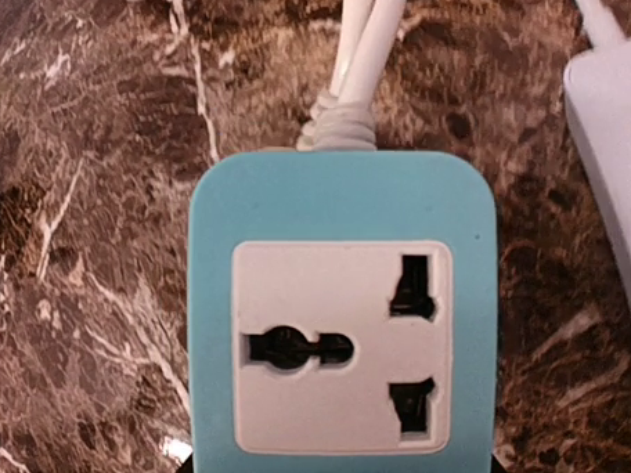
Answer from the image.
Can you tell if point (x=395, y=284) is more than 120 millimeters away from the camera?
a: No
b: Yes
a
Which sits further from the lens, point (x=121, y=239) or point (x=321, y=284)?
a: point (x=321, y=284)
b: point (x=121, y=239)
b
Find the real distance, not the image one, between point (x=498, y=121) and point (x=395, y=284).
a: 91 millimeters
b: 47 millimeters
a
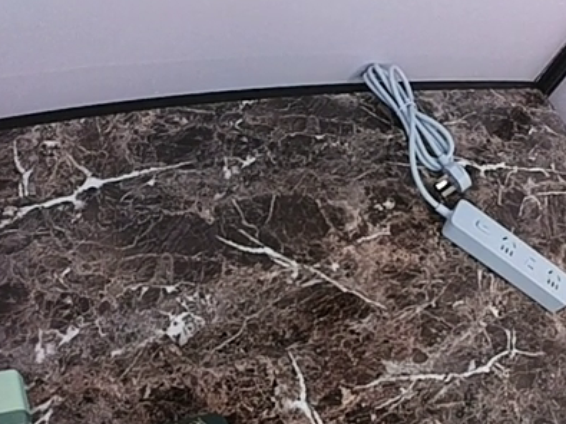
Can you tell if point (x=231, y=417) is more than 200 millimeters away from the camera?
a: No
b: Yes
b
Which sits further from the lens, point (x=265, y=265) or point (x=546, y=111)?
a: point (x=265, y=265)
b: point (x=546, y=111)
b
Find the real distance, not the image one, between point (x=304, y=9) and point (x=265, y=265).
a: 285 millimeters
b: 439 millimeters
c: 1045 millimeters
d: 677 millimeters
a
